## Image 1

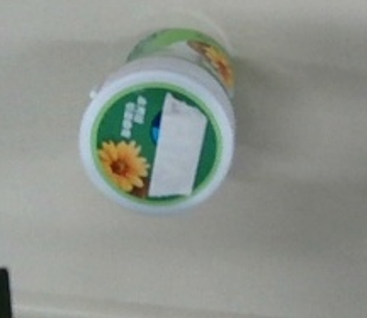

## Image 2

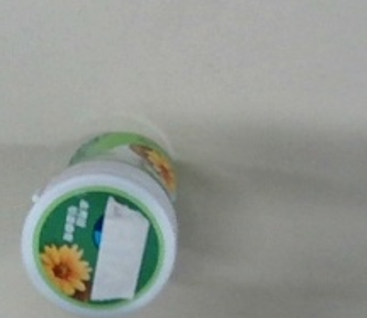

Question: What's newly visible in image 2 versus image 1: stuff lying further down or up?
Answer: Up.

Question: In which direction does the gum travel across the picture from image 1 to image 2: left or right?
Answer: Left.

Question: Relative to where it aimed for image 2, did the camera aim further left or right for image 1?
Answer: Left.

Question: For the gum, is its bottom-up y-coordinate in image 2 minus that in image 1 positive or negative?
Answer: Negative.

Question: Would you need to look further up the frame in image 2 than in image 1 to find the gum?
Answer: No.

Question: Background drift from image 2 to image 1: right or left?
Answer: Right.

